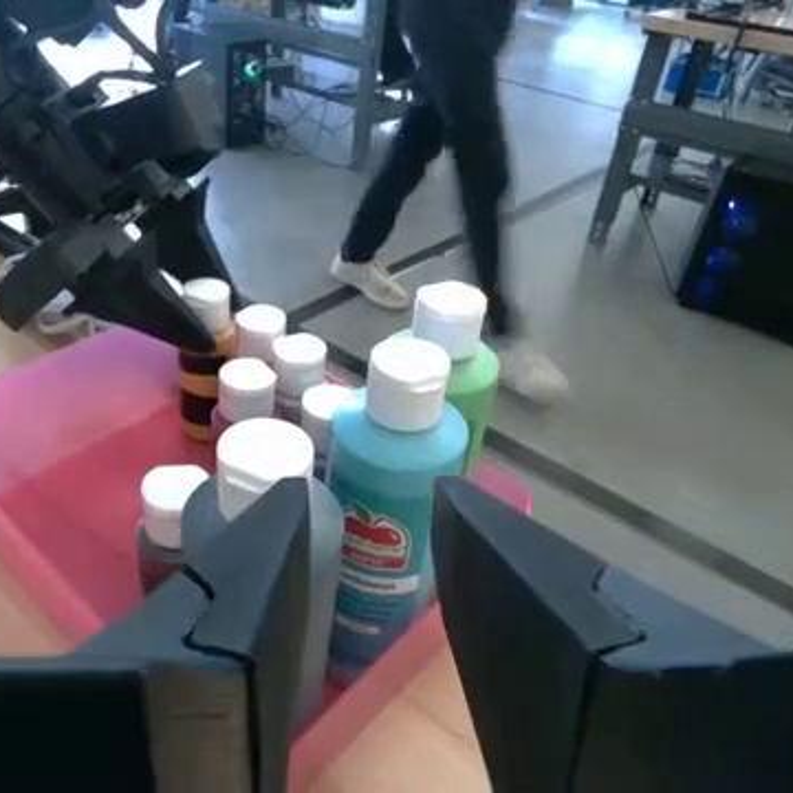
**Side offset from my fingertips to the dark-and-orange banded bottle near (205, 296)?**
left by 7.5 cm

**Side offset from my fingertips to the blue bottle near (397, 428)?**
right by 1.6 cm

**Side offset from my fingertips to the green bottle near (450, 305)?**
right by 4.0 cm

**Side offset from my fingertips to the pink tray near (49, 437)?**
left by 16.4 cm

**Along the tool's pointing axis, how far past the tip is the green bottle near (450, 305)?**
17.4 cm

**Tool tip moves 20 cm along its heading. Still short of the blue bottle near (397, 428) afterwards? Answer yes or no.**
no

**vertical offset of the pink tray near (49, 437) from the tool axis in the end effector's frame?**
down by 11.4 cm

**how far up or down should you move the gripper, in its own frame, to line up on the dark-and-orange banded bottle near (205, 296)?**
down by 3.8 cm

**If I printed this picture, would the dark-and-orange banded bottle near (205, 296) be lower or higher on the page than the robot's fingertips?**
higher

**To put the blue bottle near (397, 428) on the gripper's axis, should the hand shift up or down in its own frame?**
down

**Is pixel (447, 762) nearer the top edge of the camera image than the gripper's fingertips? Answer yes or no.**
no

